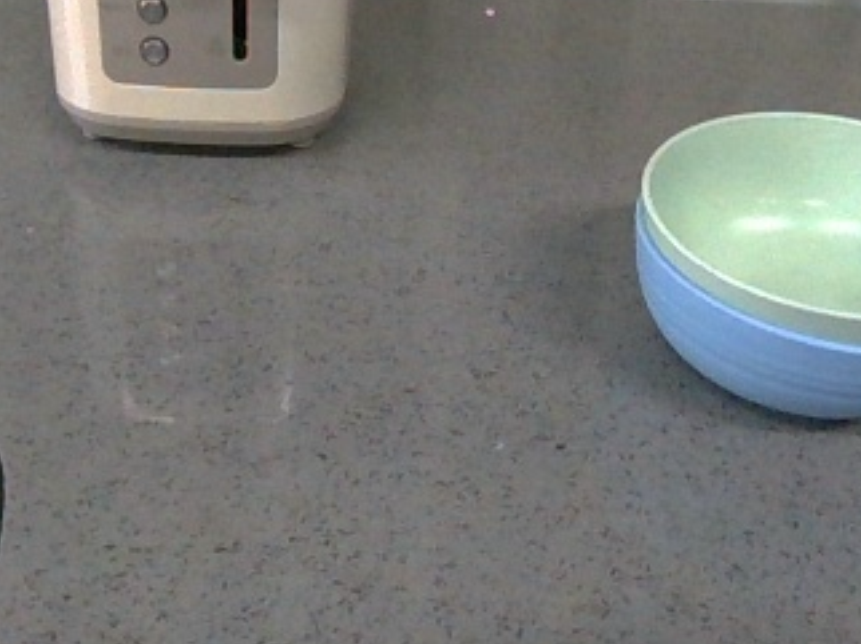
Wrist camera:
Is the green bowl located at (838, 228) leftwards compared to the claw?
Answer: no
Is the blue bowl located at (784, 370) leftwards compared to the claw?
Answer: no
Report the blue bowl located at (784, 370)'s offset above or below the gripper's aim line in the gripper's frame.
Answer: 5.9in down
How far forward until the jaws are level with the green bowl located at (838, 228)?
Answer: 12.3in
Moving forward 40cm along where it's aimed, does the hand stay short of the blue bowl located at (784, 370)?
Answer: no
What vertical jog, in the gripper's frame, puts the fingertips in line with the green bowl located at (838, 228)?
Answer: 5.9in down
